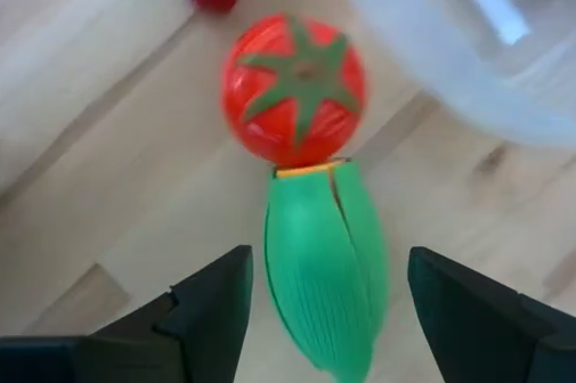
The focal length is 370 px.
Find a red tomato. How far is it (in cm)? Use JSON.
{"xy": [294, 89], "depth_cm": 11.9}
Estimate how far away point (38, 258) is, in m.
0.159
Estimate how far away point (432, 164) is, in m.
0.171
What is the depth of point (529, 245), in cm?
17.6
